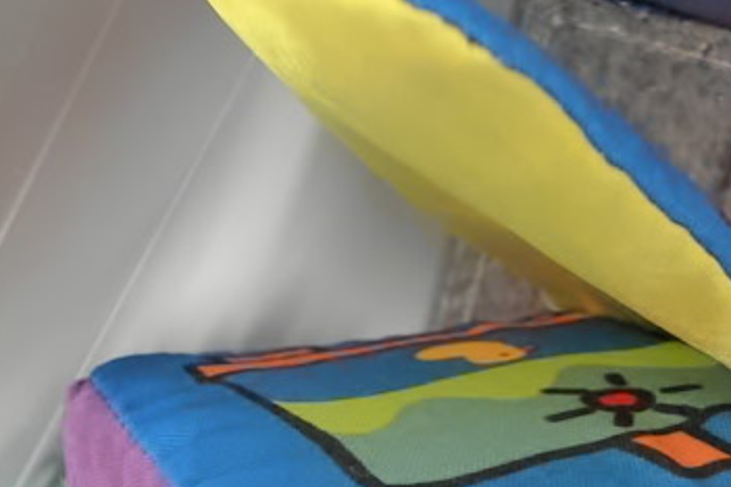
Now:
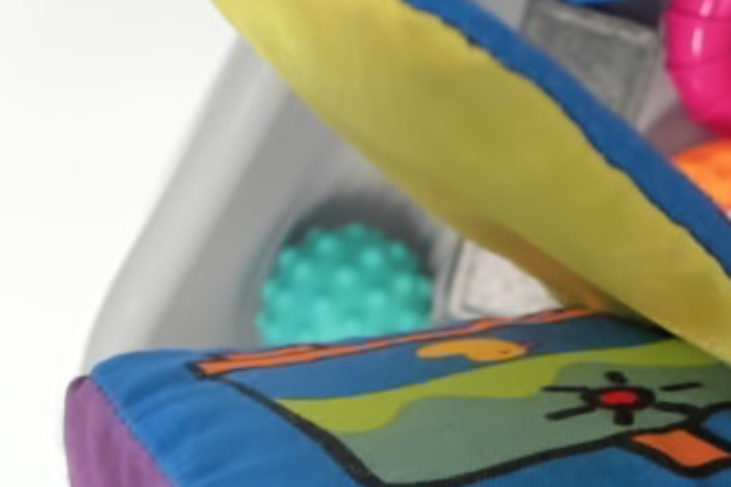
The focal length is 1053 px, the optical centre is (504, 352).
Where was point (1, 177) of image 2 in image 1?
out of view
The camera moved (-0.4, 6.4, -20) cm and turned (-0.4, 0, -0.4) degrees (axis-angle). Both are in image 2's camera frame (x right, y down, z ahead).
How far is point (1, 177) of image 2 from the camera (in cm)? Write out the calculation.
Same point in image 1: out of view, so can't triangulate
Depth by eye ≈ 44.0 cm
